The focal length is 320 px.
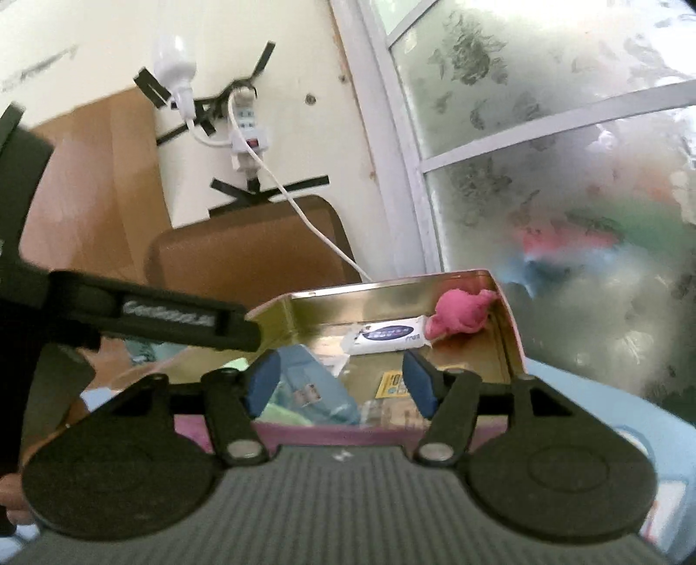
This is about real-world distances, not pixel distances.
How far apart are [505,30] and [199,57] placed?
516 mm

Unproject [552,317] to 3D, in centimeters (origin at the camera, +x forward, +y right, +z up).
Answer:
(35.5, 27.5, -3.9)

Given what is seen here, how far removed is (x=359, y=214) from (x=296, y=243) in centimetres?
14.8

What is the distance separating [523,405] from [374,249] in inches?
21.96

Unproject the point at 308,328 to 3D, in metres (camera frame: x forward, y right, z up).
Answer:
(0.469, -0.046, -0.061)

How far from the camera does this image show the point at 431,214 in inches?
21.99

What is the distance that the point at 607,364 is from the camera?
11.35 inches

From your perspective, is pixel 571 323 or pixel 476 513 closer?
pixel 476 513

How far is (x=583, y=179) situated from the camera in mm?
266

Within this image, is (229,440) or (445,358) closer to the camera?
(229,440)

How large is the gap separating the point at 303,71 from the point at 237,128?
219 mm

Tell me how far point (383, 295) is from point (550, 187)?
0.840ft

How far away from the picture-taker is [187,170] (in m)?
0.49

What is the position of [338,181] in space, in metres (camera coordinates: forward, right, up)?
(0.579, -0.003, 0.195)

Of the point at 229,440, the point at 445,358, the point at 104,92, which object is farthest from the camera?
the point at 104,92

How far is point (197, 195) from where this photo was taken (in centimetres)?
49.7

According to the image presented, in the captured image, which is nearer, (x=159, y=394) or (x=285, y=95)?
(x=159, y=394)

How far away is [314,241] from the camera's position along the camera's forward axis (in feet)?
1.73

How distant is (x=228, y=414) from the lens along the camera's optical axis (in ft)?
0.23

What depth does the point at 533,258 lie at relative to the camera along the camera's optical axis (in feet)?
1.22

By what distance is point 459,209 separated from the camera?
49.2 centimetres

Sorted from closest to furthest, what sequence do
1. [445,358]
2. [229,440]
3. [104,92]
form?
[229,440] → [445,358] → [104,92]

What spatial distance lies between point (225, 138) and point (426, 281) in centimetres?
40.2
